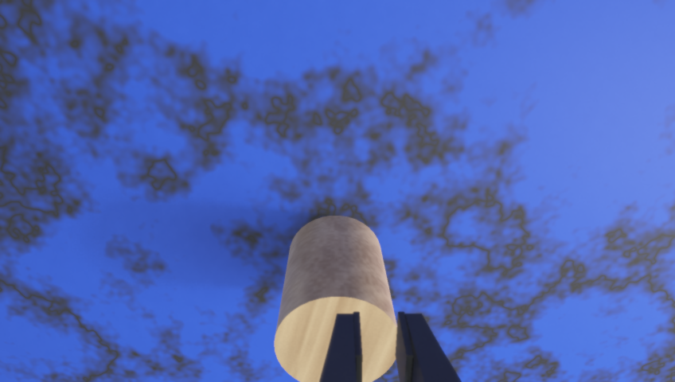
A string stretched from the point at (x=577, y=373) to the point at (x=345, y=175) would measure 202 millimetres.
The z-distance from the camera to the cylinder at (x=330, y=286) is 148 millimetres.
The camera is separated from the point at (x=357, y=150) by 185 millimetres.
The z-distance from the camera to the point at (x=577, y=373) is 250 millimetres.
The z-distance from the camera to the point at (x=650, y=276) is 219 millimetres.
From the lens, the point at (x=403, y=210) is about 199 millimetres away.
